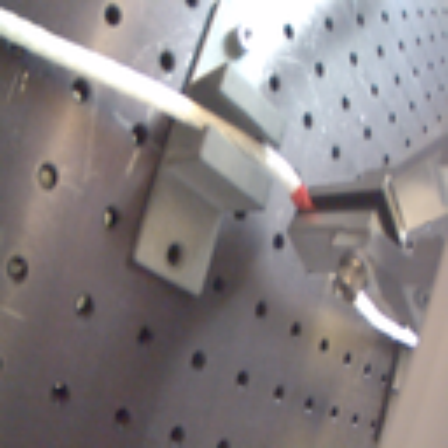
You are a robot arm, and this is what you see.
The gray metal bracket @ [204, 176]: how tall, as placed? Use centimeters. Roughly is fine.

3

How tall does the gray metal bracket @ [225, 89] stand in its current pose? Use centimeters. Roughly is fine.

3

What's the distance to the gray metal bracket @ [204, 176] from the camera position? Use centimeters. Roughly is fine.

12

